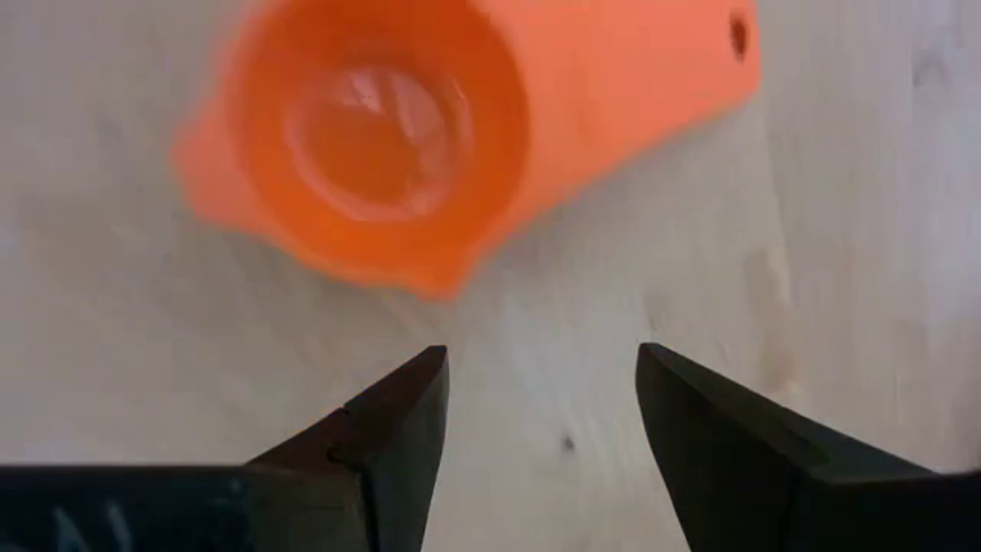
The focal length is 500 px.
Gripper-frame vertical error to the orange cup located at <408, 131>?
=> 4.7 cm up
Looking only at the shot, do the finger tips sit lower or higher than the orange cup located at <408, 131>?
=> lower
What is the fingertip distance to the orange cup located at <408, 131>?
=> around 6.3 cm
